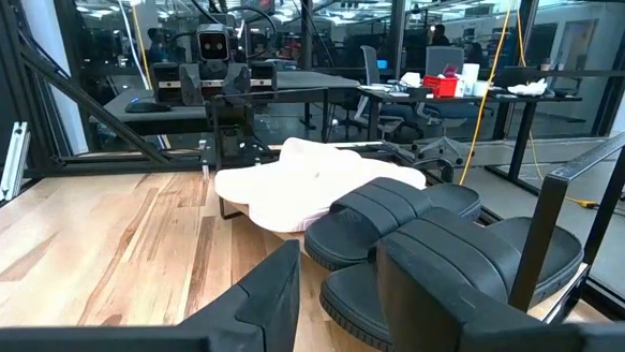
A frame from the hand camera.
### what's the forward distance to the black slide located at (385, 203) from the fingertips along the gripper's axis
22.8 cm.

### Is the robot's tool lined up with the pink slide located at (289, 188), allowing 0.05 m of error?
No.

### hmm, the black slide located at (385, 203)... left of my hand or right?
Right.

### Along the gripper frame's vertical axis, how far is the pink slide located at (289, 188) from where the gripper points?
Down 9.8 cm.

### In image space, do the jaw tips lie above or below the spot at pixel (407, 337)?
Above.

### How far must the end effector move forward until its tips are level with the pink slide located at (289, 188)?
33.3 cm.

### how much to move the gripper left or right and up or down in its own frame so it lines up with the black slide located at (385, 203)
Right 6.4 cm; down 7.6 cm.

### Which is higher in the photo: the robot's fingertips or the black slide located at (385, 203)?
The black slide located at (385, 203).

